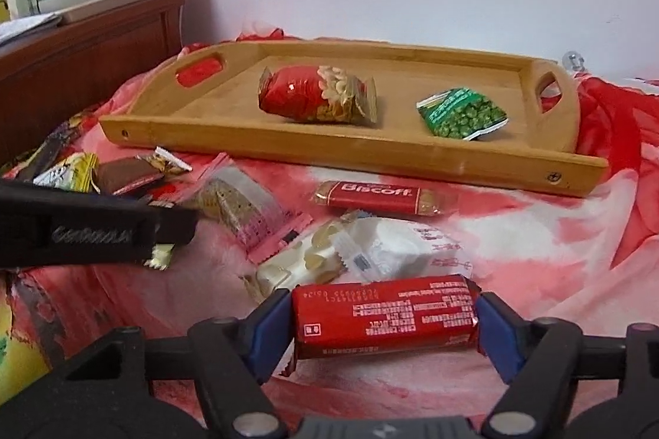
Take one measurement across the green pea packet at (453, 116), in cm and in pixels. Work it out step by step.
Physical span ~ 4.9 cm
Edge pixels: (426, 127), (493, 101)
Apparent span = sqrt((493 - 426)**2 + (127 - 101)**2) = 72 px
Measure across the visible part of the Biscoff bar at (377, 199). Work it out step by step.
Physical span ~ 7.4 cm
Edge pixels: (315, 194), (450, 205)
Apparent span = sqrt((450 - 315)**2 + (205 - 194)**2) = 135 px
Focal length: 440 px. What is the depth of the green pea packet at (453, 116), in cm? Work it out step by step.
Distance = focal length * physical span / apparent span = 440 * 4.9 / 72 = 29.9 cm
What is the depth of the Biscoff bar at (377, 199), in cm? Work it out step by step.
Distance = focal length * physical span / apparent span = 440 * 7.4 / 135 = 24.1 cm
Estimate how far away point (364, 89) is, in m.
0.32
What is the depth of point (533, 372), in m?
0.07
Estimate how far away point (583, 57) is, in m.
0.60
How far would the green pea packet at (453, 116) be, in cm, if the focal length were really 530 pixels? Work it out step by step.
Distance = focal length * physical span / apparent span = 530 * 4.9 / 72 = 36.1 cm
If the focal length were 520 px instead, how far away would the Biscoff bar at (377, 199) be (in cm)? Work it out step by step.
Distance = focal length * physical span / apparent span = 520 * 7.4 / 135 = 28.5 cm
